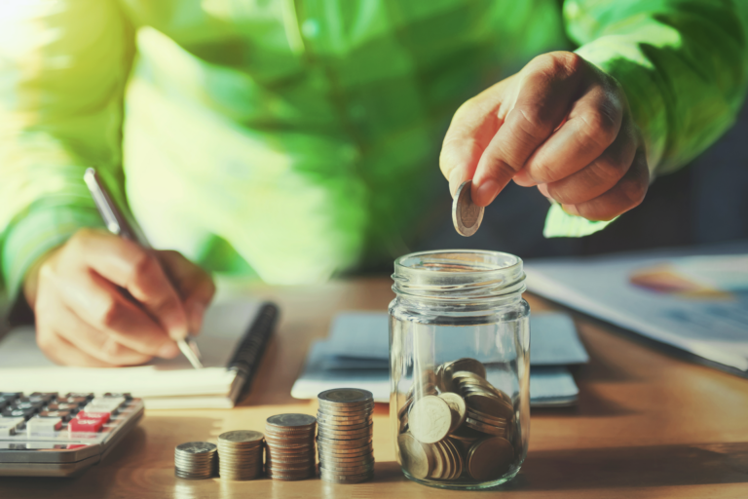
[request] Could you estimate how far the glass jar seen at (x=460, y=367) is from the camera?
[reply] Approximately 37.9 centimetres.
[request] Note to self: check how much farther pixel (x=67, y=355) is from the camera than pixel (x=463, y=330).
[reply] By about 11.0 centimetres.
[request] How far off is pixel (x=47, y=57) from whoever took this picture?
[reply] The camera is 66.4 centimetres from pixel (x=47, y=57).
